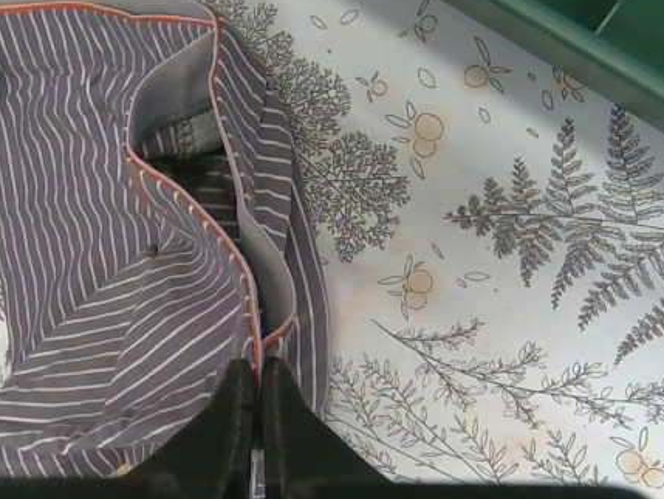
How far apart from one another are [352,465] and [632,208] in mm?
186

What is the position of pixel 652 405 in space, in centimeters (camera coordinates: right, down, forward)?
(11.9, 5.9, 23.6)

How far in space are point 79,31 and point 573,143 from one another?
20.6 centimetres

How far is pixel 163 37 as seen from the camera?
0.257 metres

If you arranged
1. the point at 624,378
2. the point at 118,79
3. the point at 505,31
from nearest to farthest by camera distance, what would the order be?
the point at 505,31 < the point at 624,378 < the point at 118,79

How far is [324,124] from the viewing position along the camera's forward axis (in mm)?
250

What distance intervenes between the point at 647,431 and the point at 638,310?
47 mm

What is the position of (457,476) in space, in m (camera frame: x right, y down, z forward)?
(0.052, 0.095, 0.255)

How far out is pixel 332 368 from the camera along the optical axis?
26.2 cm

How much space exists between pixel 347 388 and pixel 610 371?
10.2cm

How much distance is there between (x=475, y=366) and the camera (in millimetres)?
248

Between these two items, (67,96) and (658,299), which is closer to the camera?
(658,299)

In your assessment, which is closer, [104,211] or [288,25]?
[288,25]

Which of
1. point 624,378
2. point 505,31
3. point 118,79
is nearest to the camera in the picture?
point 505,31

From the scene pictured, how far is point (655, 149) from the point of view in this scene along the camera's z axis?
0.741ft

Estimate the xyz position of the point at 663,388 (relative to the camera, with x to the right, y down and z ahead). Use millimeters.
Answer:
(122, 52, 234)

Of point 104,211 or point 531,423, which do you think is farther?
point 104,211

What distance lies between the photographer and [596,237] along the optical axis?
23.3cm

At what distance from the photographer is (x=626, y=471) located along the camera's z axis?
9.47 inches

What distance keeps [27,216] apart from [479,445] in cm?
23.3

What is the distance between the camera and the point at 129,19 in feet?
0.844

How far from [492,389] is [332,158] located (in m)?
0.113

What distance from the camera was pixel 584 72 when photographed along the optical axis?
0.202 meters
